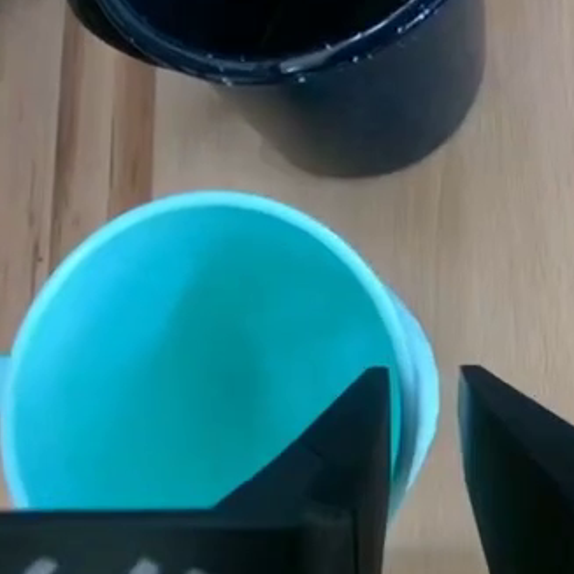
Would it be accurate to say the handle located at (78, 4) is farther from the camera than the black mug located at (343, 57)?
Yes.
Asked which side of the handle located at (78, 4) the teal mug located at (215, 316) is on, which answer would be a lie, right or left?
Left.
If the robot clears objects from left to right in the image, which does it pick first, the black mug located at (343, 57) or the teal mug located at (215, 316)?
The teal mug.
Would it be accurate to say the black mug located at (343, 57) is farther from the camera than the handle located at (78, 4)?
No.
If you extend the line from the handle located at (78, 4) through the black mug located at (343, 57) beyond the black mug located at (343, 57), does it keep heading left or right horizontally?
Right.
If this photo were turned upside down, which would then appear lower in it: the teal mug located at (215, 316) or the handle located at (78, 4)?
The handle.
